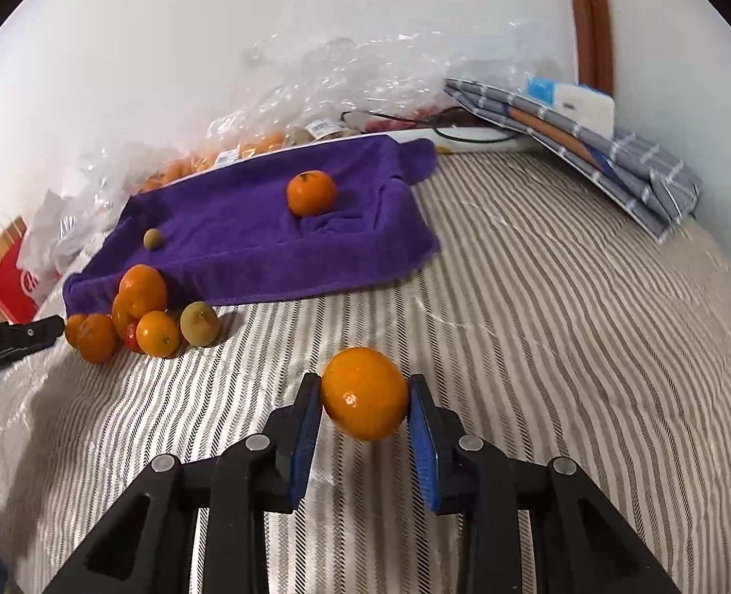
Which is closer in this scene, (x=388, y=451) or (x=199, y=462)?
(x=199, y=462)

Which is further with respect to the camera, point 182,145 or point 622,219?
point 182,145

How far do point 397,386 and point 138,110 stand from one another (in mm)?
677

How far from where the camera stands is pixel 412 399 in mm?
104

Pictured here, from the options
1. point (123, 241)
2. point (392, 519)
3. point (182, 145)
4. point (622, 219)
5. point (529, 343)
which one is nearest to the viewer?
point (392, 519)

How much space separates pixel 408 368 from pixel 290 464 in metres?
0.094

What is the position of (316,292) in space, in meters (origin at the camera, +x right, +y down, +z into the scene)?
(-0.030, -0.003, 0.194)

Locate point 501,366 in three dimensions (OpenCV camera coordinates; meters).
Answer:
(0.067, 0.034, 0.144)

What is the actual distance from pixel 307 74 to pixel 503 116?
1.022 ft

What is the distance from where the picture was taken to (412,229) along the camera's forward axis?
197 millimetres

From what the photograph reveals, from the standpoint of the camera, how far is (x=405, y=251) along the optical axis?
0.188 metres

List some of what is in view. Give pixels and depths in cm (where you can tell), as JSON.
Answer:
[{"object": "black cable", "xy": [471, 141]}, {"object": "brown-green fruit", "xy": [199, 323], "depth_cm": 17.6}]

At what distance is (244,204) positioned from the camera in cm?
32.3

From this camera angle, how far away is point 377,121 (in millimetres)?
413

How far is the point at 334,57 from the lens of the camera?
0.392 metres

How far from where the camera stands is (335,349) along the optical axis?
16.8cm

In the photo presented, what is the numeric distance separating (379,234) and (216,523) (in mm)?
157

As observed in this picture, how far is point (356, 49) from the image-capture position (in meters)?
0.368
